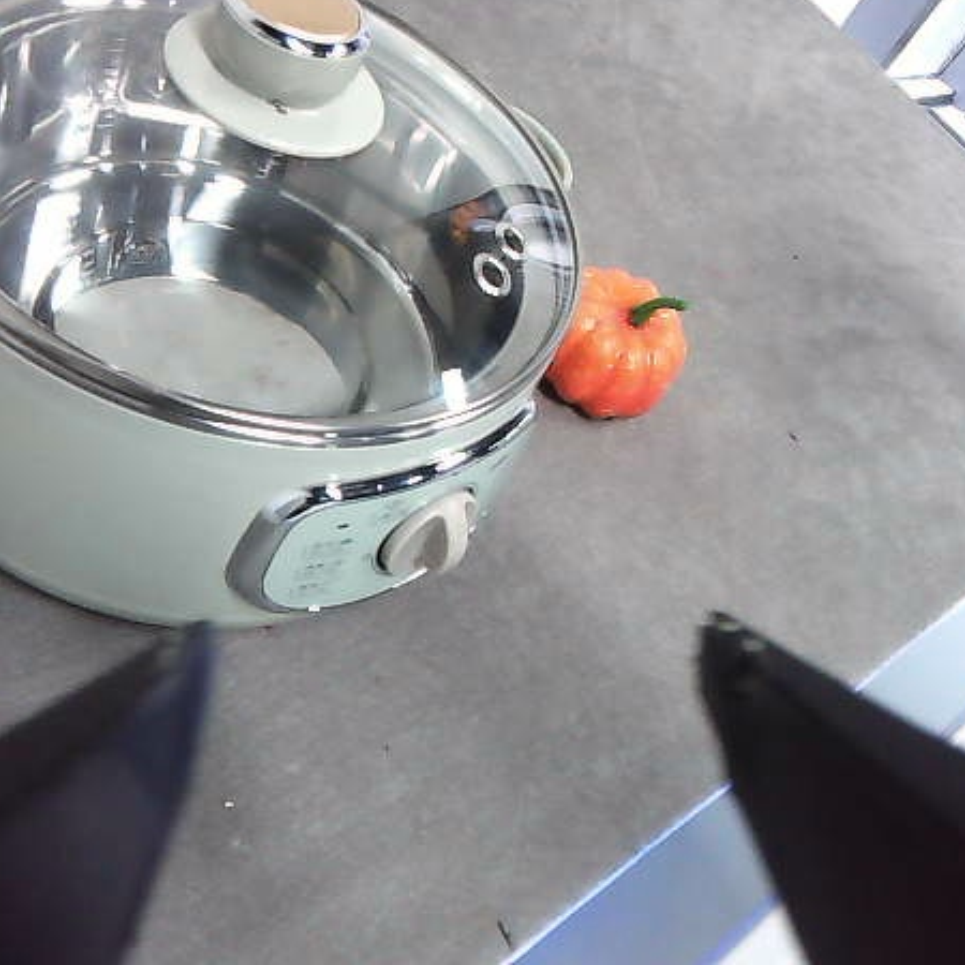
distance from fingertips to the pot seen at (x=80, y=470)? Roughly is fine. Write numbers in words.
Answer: one hundred eighty-eight millimetres
